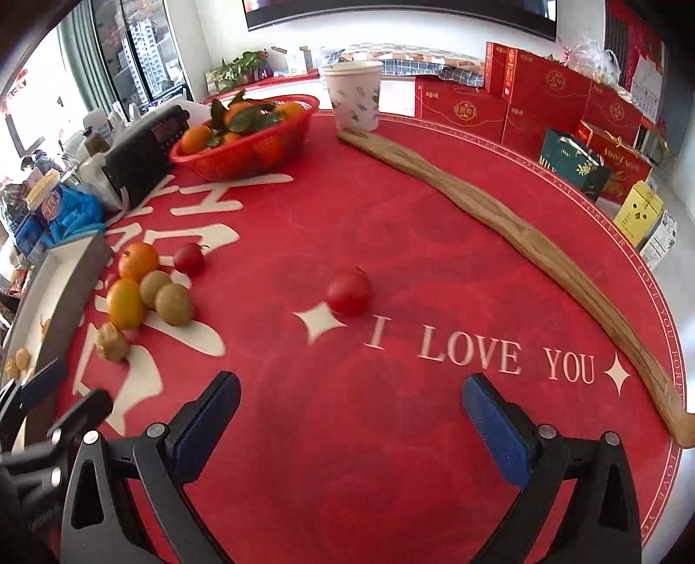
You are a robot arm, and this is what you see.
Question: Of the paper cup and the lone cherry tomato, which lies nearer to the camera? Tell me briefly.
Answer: The lone cherry tomato, I think.

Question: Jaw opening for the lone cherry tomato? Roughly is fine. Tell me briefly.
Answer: Just about 24 millimeters.

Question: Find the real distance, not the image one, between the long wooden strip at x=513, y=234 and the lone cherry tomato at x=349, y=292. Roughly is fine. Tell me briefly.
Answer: Just about 119 millimeters.

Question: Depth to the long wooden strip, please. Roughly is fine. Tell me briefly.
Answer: Maybe 153 millimeters.

